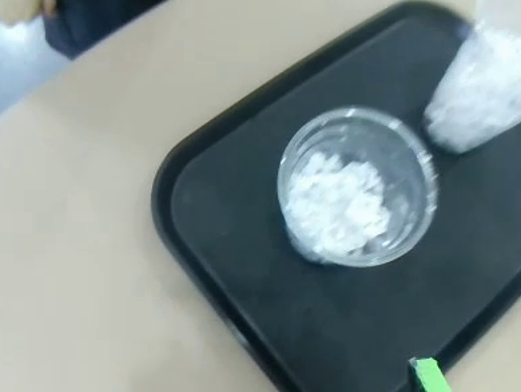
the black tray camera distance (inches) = 14.4
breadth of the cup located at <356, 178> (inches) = 3.7
